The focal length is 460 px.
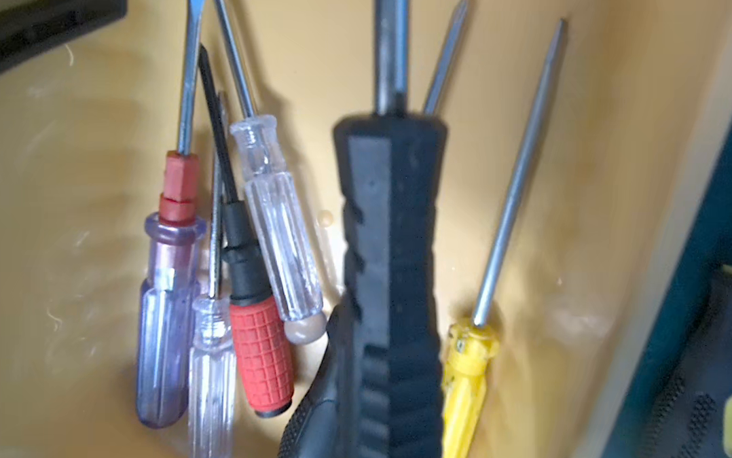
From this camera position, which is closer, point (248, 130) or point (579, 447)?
point (579, 447)

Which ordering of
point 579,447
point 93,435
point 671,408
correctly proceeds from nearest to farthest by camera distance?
1. point 579,447
2. point 671,408
3. point 93,435

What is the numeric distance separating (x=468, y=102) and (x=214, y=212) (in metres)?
0.098

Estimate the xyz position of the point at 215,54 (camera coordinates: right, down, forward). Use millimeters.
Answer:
(-55, -59, 170)

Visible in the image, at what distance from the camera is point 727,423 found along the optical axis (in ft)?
0.448

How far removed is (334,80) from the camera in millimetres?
167

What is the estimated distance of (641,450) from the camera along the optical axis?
15.3 centimetres

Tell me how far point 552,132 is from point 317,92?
8.2 cm

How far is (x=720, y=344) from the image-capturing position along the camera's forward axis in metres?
0.138

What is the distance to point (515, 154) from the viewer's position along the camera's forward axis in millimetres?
158

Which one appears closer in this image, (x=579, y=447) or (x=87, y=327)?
(x=579, y=447)

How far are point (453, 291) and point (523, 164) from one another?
0.161 feet

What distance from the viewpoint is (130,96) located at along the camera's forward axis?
167mm

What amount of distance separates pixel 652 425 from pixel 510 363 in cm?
4.9

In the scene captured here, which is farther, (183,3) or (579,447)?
(183,3)

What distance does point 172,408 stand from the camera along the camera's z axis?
0.177 meters

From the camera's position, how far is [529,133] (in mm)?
154

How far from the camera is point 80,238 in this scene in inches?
6.36

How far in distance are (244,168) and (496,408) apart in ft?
0.391

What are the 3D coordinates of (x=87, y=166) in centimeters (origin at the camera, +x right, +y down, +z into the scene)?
(-9.6, -2.0, 15.9)

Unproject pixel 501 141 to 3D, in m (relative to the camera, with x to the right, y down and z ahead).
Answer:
(0.047, -0.028, 0.158)

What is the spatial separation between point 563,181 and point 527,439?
0.076 metres

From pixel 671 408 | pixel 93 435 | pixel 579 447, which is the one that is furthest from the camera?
pixel 93 435
